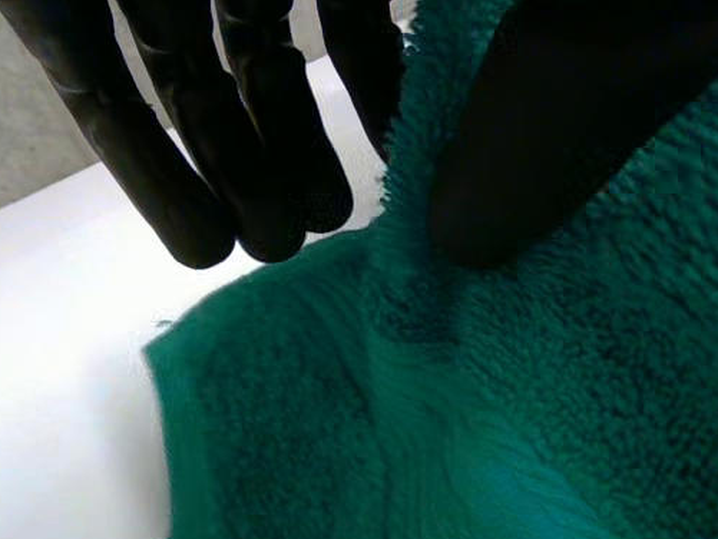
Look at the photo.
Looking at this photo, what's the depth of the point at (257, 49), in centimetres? 13.1 cm.
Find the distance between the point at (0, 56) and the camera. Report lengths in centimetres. 47.6 cm.
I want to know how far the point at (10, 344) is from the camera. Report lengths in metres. 0.342 m.
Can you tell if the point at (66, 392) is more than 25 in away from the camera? No.
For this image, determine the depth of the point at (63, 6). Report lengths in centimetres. 9.8 cm.
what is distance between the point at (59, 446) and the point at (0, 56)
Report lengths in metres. 0.379 m.
